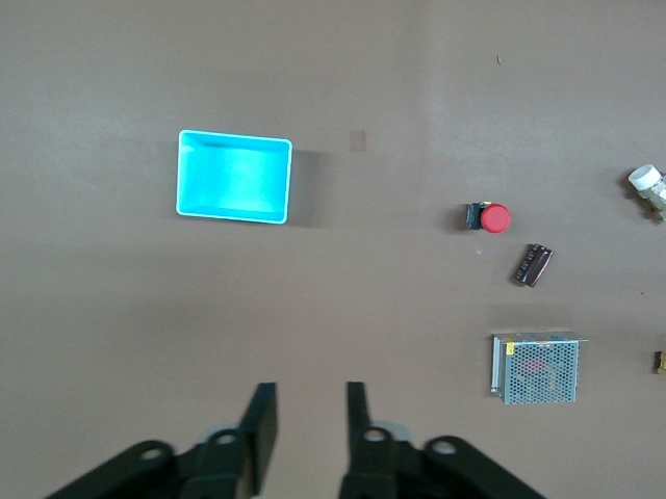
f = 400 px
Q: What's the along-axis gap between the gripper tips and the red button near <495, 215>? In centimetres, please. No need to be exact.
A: Around 37 centimetres
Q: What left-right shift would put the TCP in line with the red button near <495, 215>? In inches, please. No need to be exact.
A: 9 inches right
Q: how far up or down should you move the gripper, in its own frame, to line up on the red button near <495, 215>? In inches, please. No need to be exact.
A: 3 inches up
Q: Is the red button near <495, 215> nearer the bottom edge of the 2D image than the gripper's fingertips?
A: No
